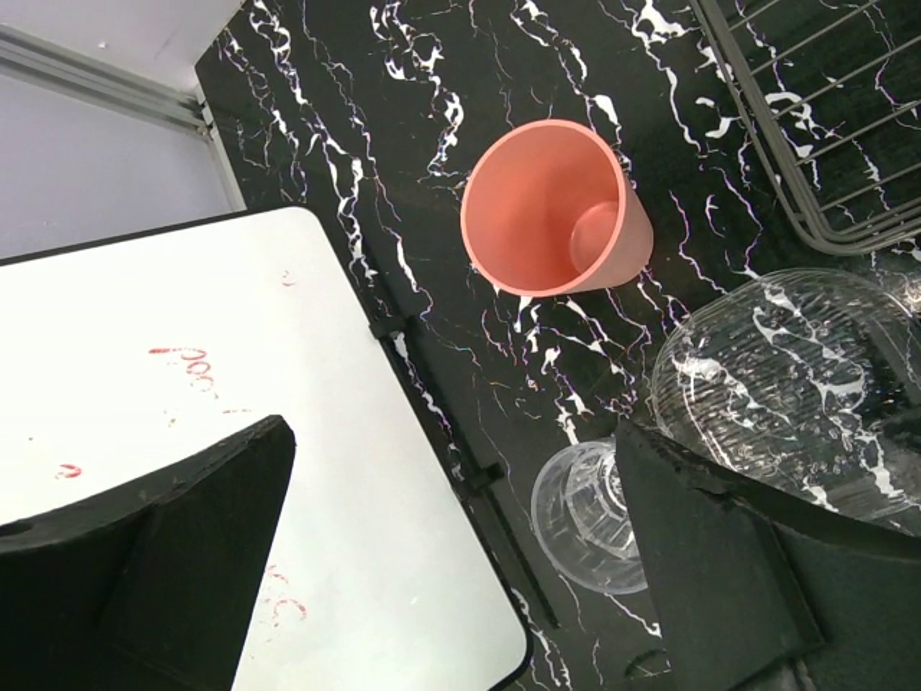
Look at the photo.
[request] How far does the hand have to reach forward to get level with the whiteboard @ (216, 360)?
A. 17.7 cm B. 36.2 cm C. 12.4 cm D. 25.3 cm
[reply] A
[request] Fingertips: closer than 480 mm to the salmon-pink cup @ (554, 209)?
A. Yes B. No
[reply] A
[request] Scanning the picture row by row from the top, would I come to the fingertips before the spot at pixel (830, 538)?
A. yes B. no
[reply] A
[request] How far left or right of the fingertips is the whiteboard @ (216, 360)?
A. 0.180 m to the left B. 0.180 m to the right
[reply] A
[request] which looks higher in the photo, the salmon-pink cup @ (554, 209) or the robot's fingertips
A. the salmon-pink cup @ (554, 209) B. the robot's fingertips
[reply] A
